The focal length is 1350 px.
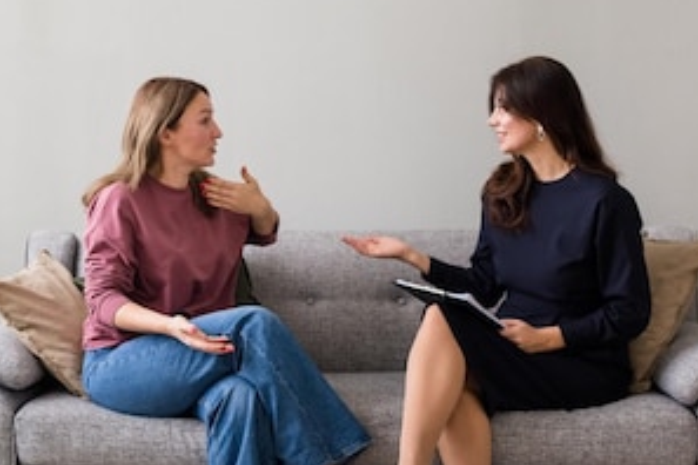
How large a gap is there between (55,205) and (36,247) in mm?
342

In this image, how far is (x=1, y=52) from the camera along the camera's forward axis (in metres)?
3.89

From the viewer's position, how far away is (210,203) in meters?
3.20

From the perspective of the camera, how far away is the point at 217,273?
3183 mm

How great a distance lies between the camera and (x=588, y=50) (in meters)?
3.85

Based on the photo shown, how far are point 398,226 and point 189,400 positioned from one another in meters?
1.13

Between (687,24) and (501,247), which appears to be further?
(687,24)

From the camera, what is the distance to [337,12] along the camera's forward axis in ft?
12.6

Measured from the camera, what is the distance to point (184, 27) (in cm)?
387

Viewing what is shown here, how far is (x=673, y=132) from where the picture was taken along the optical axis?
3867 mm

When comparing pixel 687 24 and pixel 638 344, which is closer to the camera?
pixel 638 344

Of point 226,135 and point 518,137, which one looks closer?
point 518,137

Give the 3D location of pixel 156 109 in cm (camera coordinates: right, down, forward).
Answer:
(-45, -29, 313)

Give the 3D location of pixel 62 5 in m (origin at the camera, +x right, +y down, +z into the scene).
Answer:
(-0.83, -0.66, 3.87)

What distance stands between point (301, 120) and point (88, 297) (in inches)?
40.2

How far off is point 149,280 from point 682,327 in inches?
52.1

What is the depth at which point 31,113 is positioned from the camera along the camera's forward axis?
390cm

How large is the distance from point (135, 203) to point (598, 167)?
1.08 m

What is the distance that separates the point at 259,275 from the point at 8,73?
101 cm

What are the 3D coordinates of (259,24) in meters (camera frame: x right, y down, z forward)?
(-0.26, -0.59, 3.86)

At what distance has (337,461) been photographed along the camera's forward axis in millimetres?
2924
